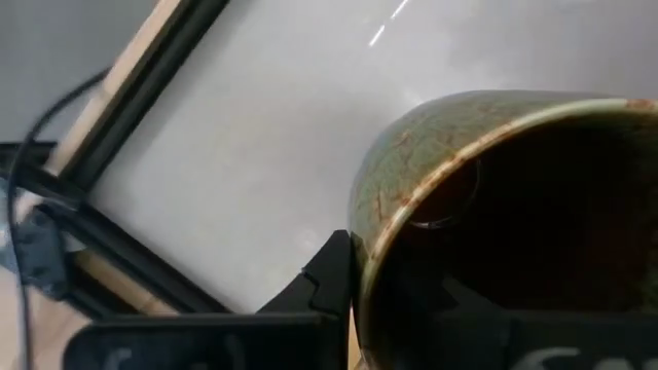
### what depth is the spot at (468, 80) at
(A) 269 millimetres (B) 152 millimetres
A

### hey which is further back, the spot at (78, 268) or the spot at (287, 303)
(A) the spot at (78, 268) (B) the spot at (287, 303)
A

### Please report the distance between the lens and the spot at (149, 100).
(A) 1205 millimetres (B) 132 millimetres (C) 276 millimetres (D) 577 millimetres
C

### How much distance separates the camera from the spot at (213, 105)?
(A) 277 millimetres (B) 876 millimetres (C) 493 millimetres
A

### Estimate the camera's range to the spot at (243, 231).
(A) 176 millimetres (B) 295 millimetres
B

